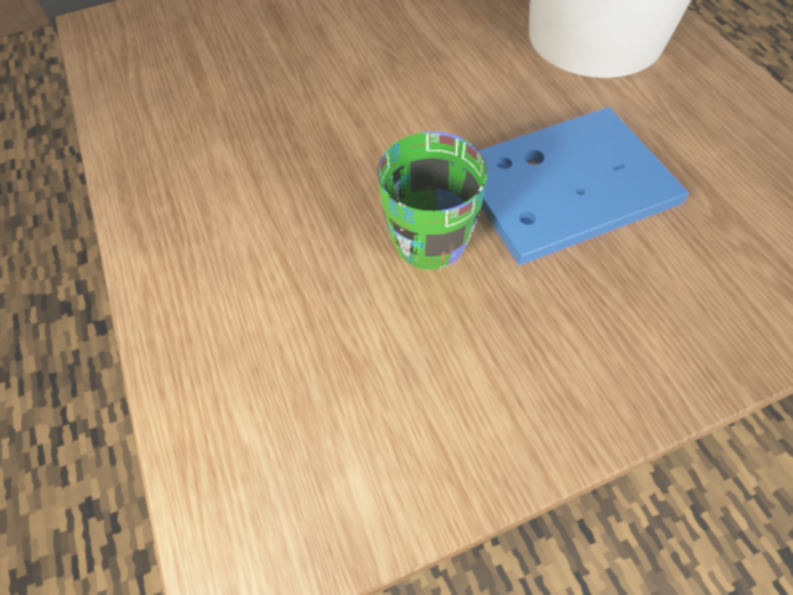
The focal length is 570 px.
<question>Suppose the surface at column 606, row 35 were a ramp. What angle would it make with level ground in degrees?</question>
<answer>84 degrees</answer>
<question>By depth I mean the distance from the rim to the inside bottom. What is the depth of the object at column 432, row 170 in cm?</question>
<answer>8.5 cm</answer>
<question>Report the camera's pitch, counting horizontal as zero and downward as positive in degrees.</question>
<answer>58 degrees</answer>
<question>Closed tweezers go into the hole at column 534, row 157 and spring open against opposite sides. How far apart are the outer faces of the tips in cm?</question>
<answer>1.9 cm</answer>
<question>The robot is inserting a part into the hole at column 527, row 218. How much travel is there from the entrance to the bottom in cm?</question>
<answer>0.8 cm</answer>
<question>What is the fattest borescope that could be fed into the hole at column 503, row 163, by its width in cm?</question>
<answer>1.5 cm</answer>
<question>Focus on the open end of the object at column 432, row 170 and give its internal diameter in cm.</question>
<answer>8.0 cm</answer>
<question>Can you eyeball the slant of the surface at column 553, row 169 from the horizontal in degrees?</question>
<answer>0 degrees</answer>
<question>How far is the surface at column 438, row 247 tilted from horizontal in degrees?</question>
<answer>83 degrees</answer>
